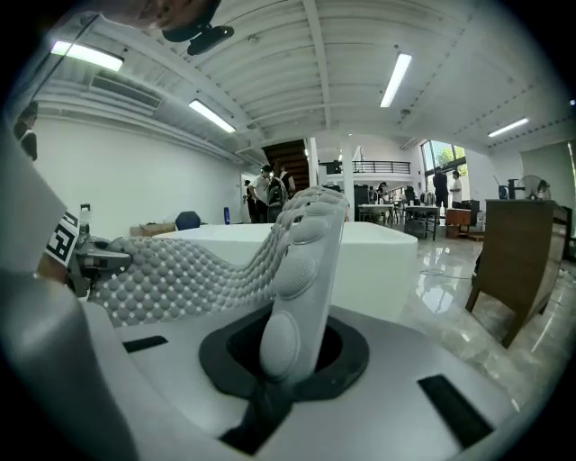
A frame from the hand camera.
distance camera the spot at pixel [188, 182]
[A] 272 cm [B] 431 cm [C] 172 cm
A
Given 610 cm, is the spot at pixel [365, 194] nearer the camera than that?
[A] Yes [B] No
A
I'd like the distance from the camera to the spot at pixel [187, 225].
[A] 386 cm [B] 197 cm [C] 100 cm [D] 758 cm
B
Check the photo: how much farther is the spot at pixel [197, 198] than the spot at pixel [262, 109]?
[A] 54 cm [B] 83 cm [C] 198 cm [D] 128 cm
B
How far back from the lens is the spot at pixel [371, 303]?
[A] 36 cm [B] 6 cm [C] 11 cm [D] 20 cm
A
